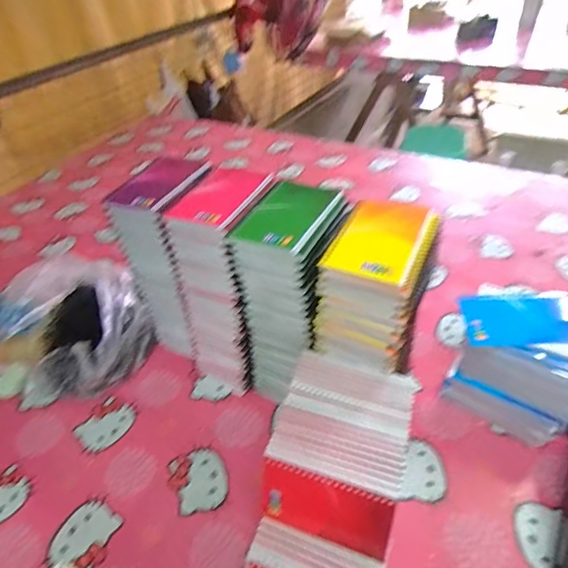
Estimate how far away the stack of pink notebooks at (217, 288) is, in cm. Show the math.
Endpoints: (225, 168), (202, 376)
Real size ≈ 29.7 cm
Apparent size = √((225 - 202)² + (376 - 168)²) = 209 px
Focal length ≈ 430 px
Depth = focal length × real size / apparent size = 430 × 29.7 / 209 = 61.1 cm
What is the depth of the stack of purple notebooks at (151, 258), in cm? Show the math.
Endpoints: (189, 160), (169, 349)
Real size ≈ 29.0 cm
Apparent size = √((189 - 169)² + (349 - 160)²) = 190 px
Depth = focal length × real size / apparent size = 430 × 29.0 / 190 = 65.6 cm
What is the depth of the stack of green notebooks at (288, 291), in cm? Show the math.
Endpoints: (315, 187), (258, 393)
Real size ≈ 28.4 cm
Apparent size = √((315 - 258)² + (393 - 187)²) = 214 px
Depth = focal length × real size / apparent size = 430 × 28.4 / 214 = 57.1 cm
